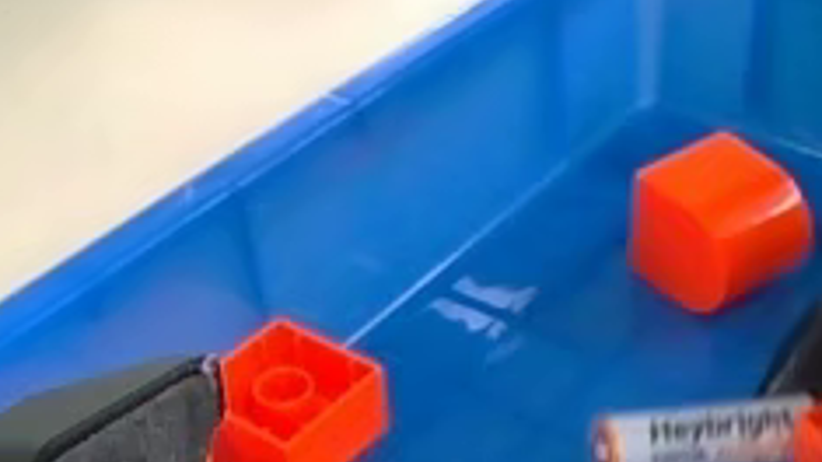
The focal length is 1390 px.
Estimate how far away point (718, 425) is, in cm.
27.8
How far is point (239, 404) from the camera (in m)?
0.28
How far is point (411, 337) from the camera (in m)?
0.32
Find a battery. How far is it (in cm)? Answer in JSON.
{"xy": [690, 442], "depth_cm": 27.7}
